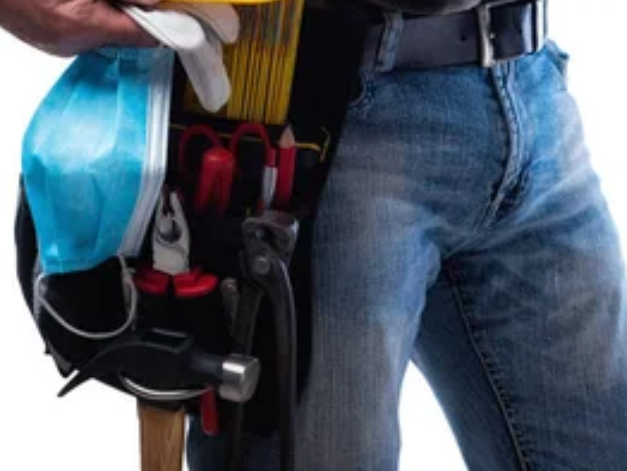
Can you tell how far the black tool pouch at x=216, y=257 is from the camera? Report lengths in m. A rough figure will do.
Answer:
About 1.8 meters.
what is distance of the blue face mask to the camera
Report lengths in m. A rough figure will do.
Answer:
About 1.7 meters.
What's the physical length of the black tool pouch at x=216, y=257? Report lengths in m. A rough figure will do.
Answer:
About 0.3 meters.
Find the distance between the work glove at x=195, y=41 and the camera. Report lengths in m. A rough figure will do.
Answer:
About 1.7 meters.
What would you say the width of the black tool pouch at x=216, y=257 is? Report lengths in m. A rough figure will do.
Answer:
About 0.2 meters.
